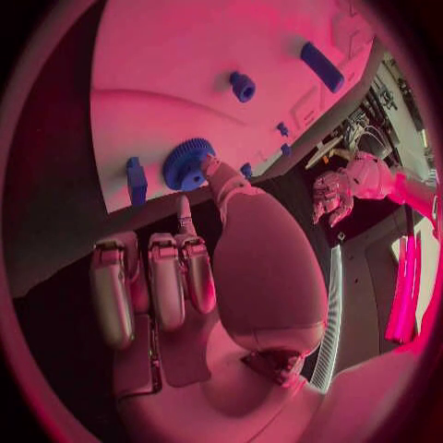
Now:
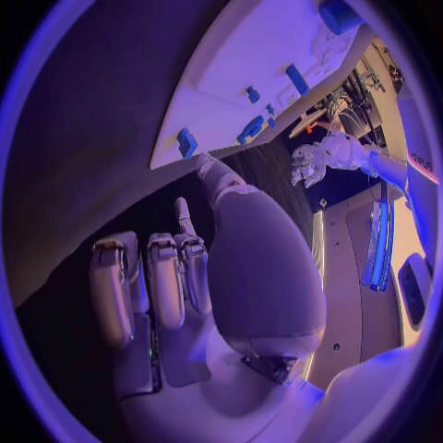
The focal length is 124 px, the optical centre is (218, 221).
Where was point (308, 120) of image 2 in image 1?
[325, 149]
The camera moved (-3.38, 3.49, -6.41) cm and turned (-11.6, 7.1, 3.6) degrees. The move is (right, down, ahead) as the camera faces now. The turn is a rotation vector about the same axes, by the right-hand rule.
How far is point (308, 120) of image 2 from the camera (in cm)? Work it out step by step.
Same point in image 1: (325, 149)
Lens distortion: too large to triangulate
Depth by eye ≈ 111.0 cm
